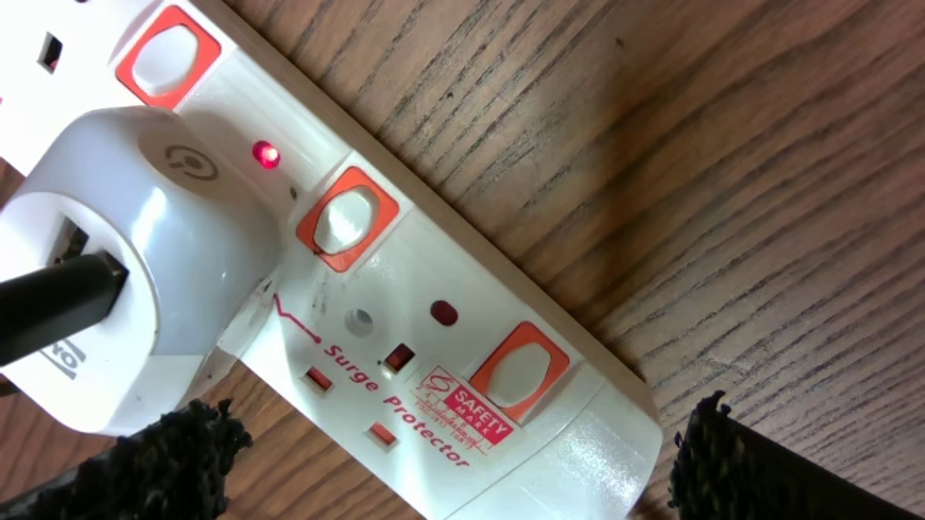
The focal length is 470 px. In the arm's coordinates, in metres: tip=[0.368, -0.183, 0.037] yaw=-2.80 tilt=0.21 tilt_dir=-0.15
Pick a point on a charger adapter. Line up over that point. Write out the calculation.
Charger adapter: pixel (145, 260)
Spot straight below the gripper: (473, 376)
Offset right in the image: about -0.051 m
Offset up in the image: about 0.037 m
Image right, in the arm's axes = (cos(yaw), sin(yaw)) = (cos(-2.80), sin(-2.80)) = (-0.942, -0.335)
Image up, in the arm's axes = (-sin(yaw), cos(yaw)) = (0.335, -0.942)
Move = offset right * image right + offset up * image up = -0.051 * (-0.942, -0.335) + 0.037 * (0.335, -0.942) = (0.060, -0.018) m
Target = tip + move = (0.368, -0.183) + (0.060, -0.018) = (0.428, -0.201) m
Length of the move = sqrt(0.060^2 + (-0.018)^2) = 0.063 m
Lined up before the move (within 0.02 m)? 0.063 >= 0.02, so no
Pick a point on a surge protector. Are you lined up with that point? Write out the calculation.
Surge protector: pixel (477, 325)
Spot straight below the gripper: (473, 376)
Offset right in the image: about 0.001 m
Offset up in the image: about 0.012 m
Image right, in the arm's axes = (cos(yaw), sin(yaw)) = (cos(-2.80), sin(-2.80)) = (-0.942, -0.335)
Image up, in the arm's axes = (-sin(yaw), cos(yaw)) = (0.335, -0.942)
Move = offset right * image right + offset up * image up = 0.001 * (-0.942, -0.335) + 0.012 * (0.335, -0.942) = (0.003, -0.012) m
Target = tip + move = (0.368, -0.183) + (0.003, -0.012) = (0.371, -0.195) m
Length of the move = sqrt(0.003^2 + (-0.012)^2) = 0.012 m
Lined up (within 0.02 m)? 0.012 < 0.02, so yes
